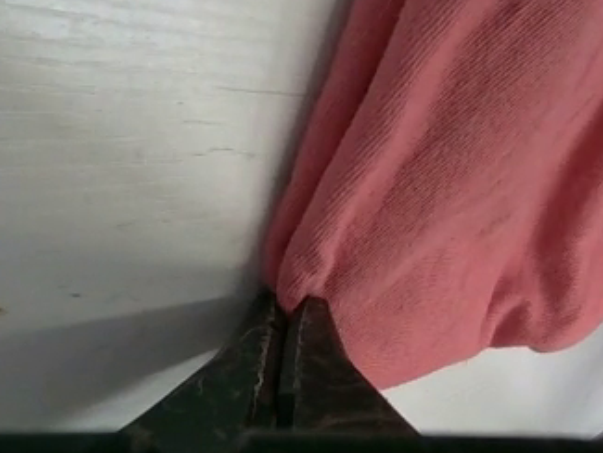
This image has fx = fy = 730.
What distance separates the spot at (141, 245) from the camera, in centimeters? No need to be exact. 12 cm.
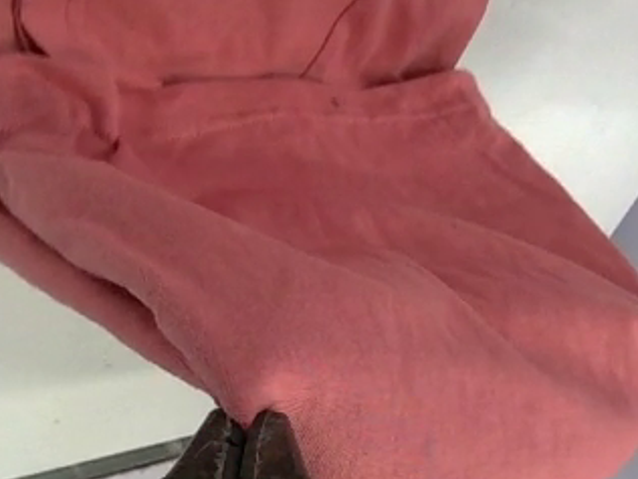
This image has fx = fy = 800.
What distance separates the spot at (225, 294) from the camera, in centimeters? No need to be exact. 17 cm.
